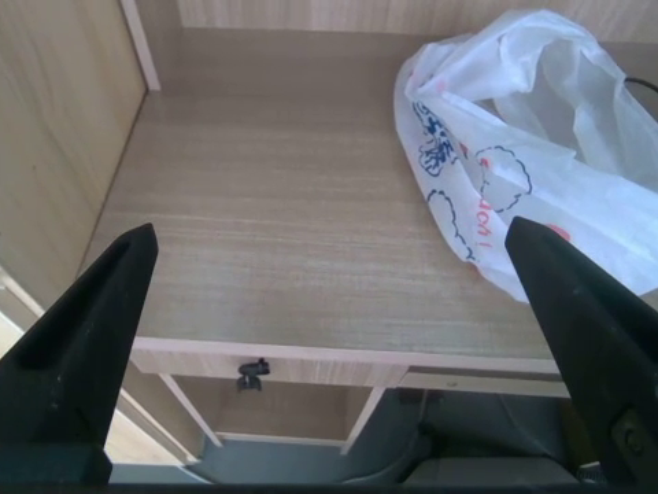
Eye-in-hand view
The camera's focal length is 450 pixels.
- What's the camera-distance offset of point [538, 404] beyond point [56, 153]? Spell it out.
- Seventy-one centimetres.
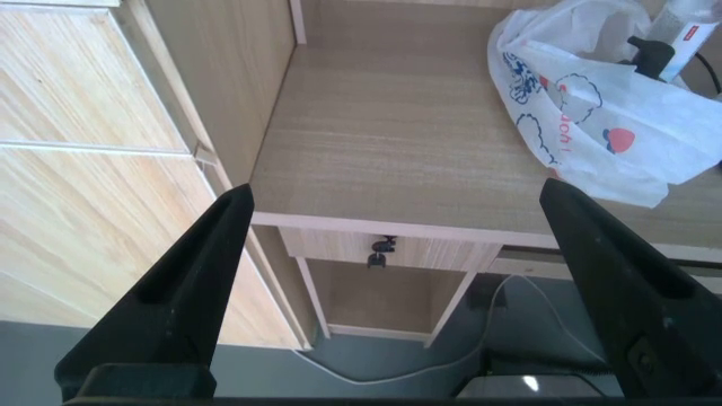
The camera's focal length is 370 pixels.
- What's the camera-distance offset of point [451, 262] beyond point [113, 111]? Spell it out.
- Twenty-two centimetres.
